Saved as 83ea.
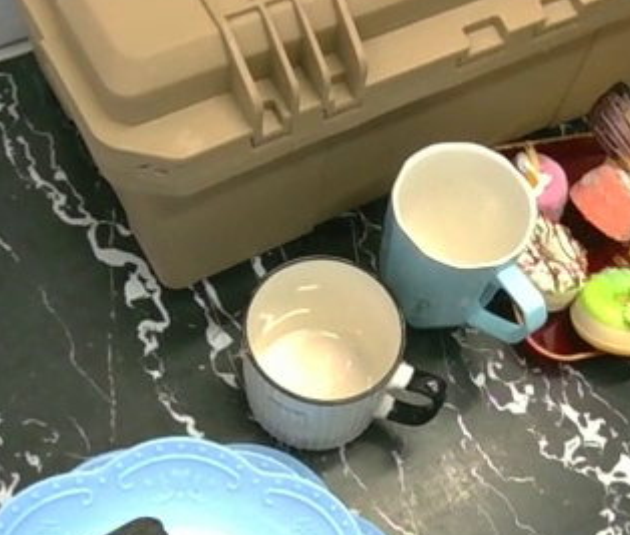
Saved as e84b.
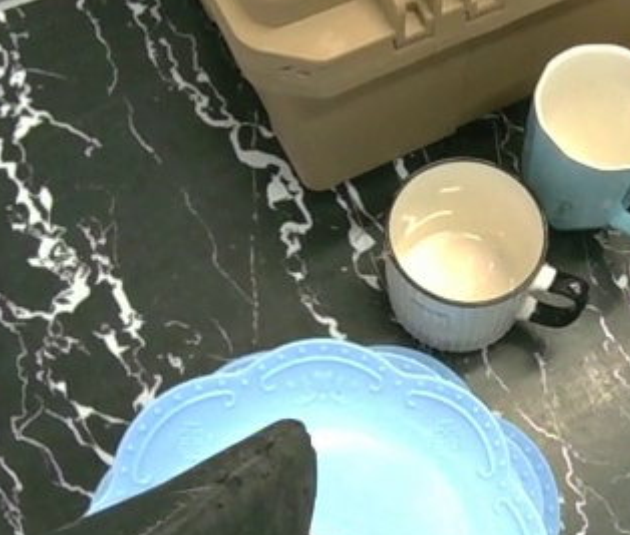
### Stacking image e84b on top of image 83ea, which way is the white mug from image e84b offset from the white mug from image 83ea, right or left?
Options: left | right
right

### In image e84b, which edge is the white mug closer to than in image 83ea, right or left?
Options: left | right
right

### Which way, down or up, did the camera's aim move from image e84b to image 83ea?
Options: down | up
up

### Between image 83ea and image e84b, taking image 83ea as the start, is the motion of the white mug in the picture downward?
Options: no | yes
no

